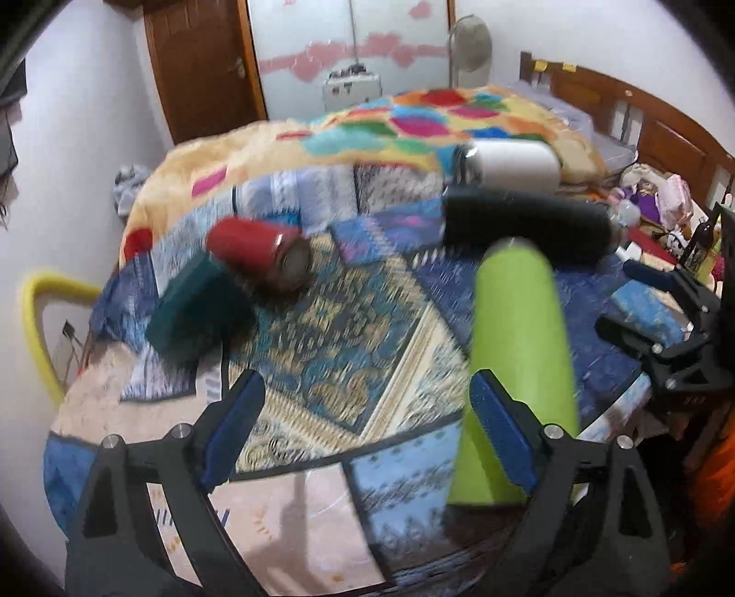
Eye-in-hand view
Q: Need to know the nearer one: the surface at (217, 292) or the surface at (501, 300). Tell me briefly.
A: That's the surface at (501, 300).
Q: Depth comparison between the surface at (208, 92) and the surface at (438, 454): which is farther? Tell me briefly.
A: The surface at (208, 92) is the more distant one.
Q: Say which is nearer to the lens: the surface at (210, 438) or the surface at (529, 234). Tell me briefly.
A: The surface at (210, 438) is closer.
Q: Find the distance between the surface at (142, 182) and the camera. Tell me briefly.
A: Estimated at 45 inches.
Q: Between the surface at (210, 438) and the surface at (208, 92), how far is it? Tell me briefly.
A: Straight line: 111 inches.
